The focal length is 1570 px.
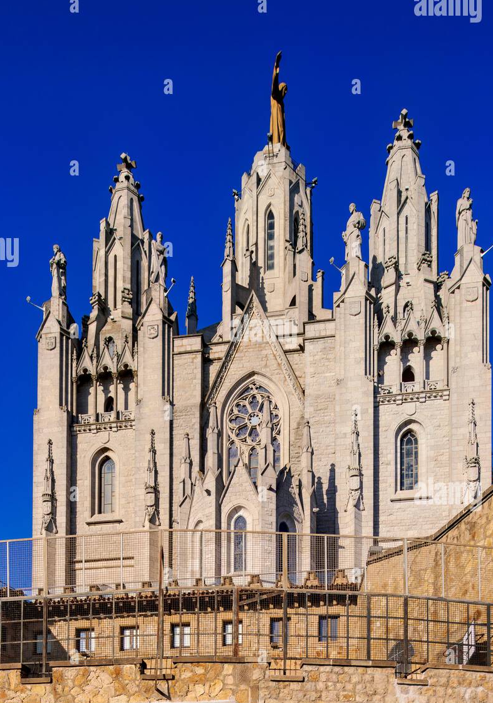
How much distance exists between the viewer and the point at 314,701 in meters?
32.7

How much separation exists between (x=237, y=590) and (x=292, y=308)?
3692 centimetres

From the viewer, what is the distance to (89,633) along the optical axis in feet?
131

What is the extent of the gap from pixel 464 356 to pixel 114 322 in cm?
1749

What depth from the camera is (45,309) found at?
73055 millimetres

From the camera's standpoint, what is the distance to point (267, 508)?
208ft

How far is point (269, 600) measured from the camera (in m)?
38.2

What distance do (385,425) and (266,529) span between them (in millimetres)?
7133

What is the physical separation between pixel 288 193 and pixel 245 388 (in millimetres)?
11219

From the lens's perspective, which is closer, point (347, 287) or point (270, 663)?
point (270, 663)

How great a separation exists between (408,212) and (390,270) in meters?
3.41

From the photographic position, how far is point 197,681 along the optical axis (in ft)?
110

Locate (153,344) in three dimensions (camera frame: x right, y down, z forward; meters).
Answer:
(-4.18, -0.32, 70.86)

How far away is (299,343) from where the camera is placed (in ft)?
231

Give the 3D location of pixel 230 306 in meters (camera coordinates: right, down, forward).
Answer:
(-0.72, -2.08, 71.96)

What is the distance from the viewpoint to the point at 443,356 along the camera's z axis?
66.9 meters

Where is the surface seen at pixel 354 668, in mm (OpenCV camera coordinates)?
(2273, 6641, 32907)

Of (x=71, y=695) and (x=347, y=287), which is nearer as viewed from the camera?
(x=71, y=695)

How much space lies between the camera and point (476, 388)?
6458cm

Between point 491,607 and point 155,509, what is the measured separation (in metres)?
32.2
